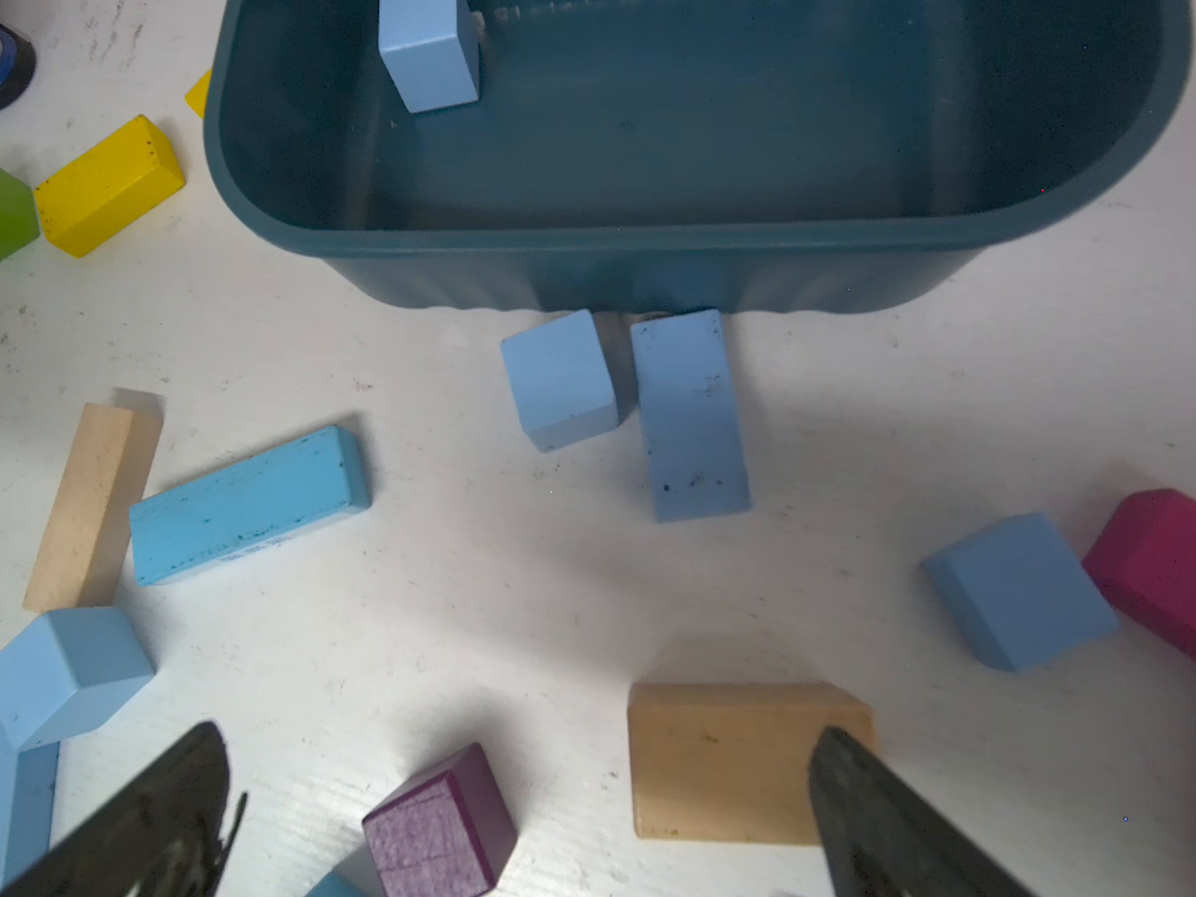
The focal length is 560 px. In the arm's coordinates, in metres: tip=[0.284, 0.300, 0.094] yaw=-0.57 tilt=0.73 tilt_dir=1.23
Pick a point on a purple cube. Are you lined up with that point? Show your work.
Purple cube: pixel (438, 832)
Where the gripper would land, going straight down: (578, 681)
Gap right in the picture: about -0.035 m
Gap up in the picture: about -0.032 m
Picture right, in the arm's axes = (cos(yaw), sin(yaw)) = (cos(-0.57), sin(-0.57)) = (0.842, -0.540)
Picture up, in the arm's axes = (-sin(yaw), cos(yaw)) = (0.540, 0.842)
Move = gap right * picture right + gap up * picture up = -0.035 * (0.842, -0.540) + (-0.032) * (0.540, 0.842) = (-0.047, -0.008) m
Goal = tip + move = (0.284, 0.300) + (-0.047, -0.008) = (0.237, 0.292) m
Length of the move = sqrt((-0.047)^2 + (-0.008)^2) = 0.048 m
Lined up (within 0.02 m)? 0.048 >= 0.02, so no
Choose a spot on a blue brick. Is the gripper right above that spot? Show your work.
Blue brick: pixel (295, 487)
Where the gripper would land, going straight down: (578, 681)
Gap right in the picture: about -0.097 m
Gap up in the picture: about 0.058 m
Picture right, in the arm's axes = (cos(yaw), sin(yaw)) = (cos(-0.57), sin(-0.57)) = (0.842, -0.540)
Picture up, in the arm's axes = (-sin(yaw), cos(yaw)) = (0.540, 0.842)
Move = gap right * picture right + gap up * picture up = -0.097 * (0.842, -0.540) + 0.058 * (0.540, 0.842) = (-0.050, 0.101) m
Goal = tip + move = (0.284, 0.300) + (-0.050, 0.101) = (0.234, 0.401) m
Length of the move = sqrt((-0.050)^2 + 0.101^2) = 0.113 m
Lined up (within 0.02 m)? 0.113 >= 0.02, so no
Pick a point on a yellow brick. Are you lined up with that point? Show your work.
Yellow brick: pixel (123, 176)
Where the gripper would land, going straight down: (578, 681)
Gap right in the picture: about -0.190 m
Gap up in the picture: about 0.186 m
Picture right, in the arm's axes = (cos(yaw), sin(yaw)) = (cos(-0.57), sin(-0.57)) = (0.842, -0.540)
Picture up, in the arm's axes = (-sin(yaw), cos(yaw)) = (0.540, 0.842)
Move = gap right * picture right + gap up * picture up = -0.190 * (0.842, -0.540) + 0.186 * (0.540, 0.842) = (-0.060, 0.259) m
Goal = tip + move = (0.284, 0.300) + (-0.060, 0.259) = (0.224, 0.559) m
Length of the move = sqrt((-0.060)^2 + 0.259^2) = 0.266 m
Lined up (within 0.02 m)? 0.266 >= 0.02, so no
